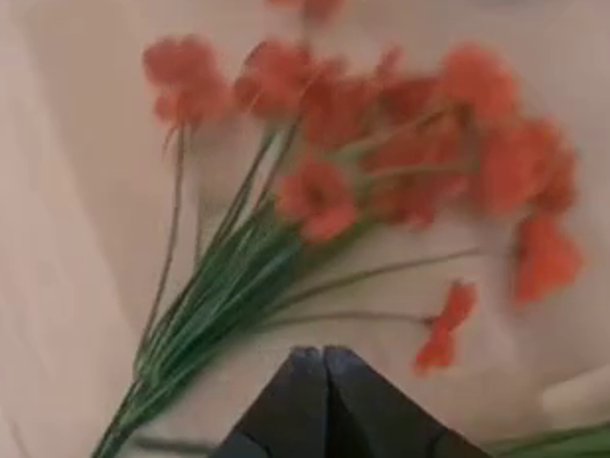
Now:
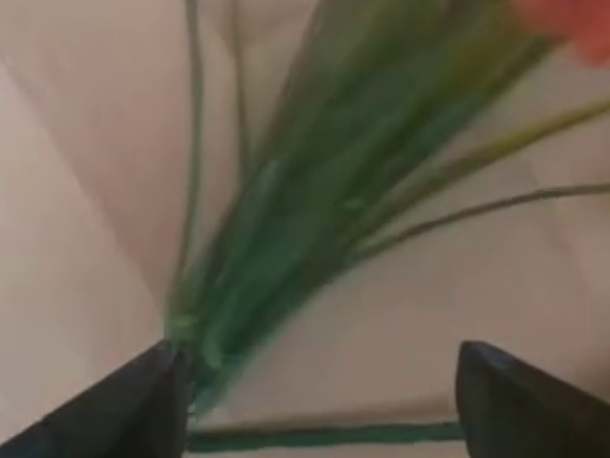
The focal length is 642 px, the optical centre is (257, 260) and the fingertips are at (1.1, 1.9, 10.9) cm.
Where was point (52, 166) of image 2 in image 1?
[97, 257]
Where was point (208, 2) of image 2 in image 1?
[187, 196]
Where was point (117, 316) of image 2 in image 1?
[117, 355]
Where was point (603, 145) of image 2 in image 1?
[394, 288]
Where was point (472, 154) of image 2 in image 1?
[321, 283]
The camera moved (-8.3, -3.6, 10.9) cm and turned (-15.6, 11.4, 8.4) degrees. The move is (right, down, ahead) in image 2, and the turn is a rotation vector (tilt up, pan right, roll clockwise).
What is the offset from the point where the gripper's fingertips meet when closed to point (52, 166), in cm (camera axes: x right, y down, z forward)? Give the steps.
Match in image 1: (97, 257)
Lens distortion: small
Without the rotation = (97, 257) rotated by (15.6, -11.4, -8.4) degrees = (-69, 107)
Shift in x = -69 - 52 = -121 px
Pixels from centre = -69 - 257 = -326 px
Depth = (focal length × move right - pixels from centre × move ahead) / shift = (642 × (-8.3) - (-326) × 10.9) / (-121) = (-5328.6 - (-3553.4)) / (-121) = -1775.2 / (-121) = 14.7 cm
Right of the camera = (x - centre x) × depth / focal length = (52 - 257) × 14.7 / 642 = -4.7 cm
Down from the camera = (y - centre y) × depth / focal length = (166 - 260) × 14.7 / 642 = -2.2 cm
From the fingertips = (right, down, depth) - fingertips = (-4.7, -2.2, 14.7) - (1.1, 1.9, 10.9) = (-5.8, -4.1, 3.8) cm
Between the fingers? no
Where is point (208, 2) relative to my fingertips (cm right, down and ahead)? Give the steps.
Match in image 1: (187, 196)
Lens distortion: small
Without the rotation = (187, 196) rotated by (15.6, -11.4, -8.4) degrees = (20, 25)
Shift in x = 20 - 208 = -188 px
Pixels from centre = 20 - 257 = -237 px
Depth = (focal length × move right - pixels from centre × move ahead) / shift = (642 × (-8.3) - (-237) × 10.9) / (-188) = (-5328.6 - (-2583.3)) / (-188) = -2745.3 / (-188) = 14.6 cm
Right of the camera = (x - centre x) × depth / focal length = (208 - 257) × 14.6 / 642 = -1.1 cm
Down from the camera = (y - centre y) × depth / focal length = (2 - 260) × 14.6 / 642 = -5.9 cm
From the fingertips = (right, down, depth) - fingertips = (-1.1, -5.9, 14.6) - (1.1, 1.9, 10.9) = (-2.2, -7.8, 3.7) cm
Between the fingers? no
